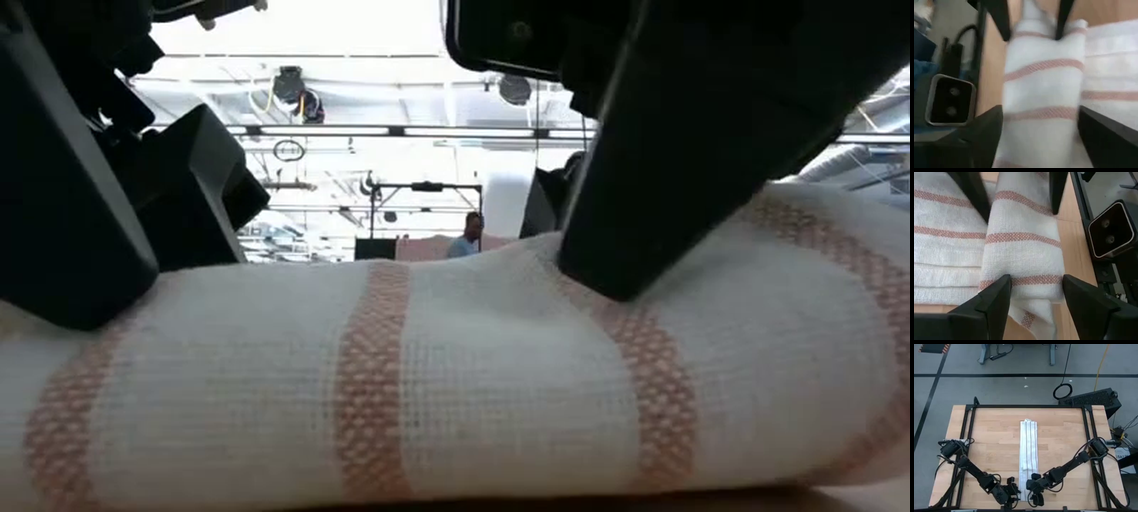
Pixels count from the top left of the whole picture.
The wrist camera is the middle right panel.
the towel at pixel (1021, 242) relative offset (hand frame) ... 0.4 inches to the left, 1.1 inches up, 0.6 inches forward
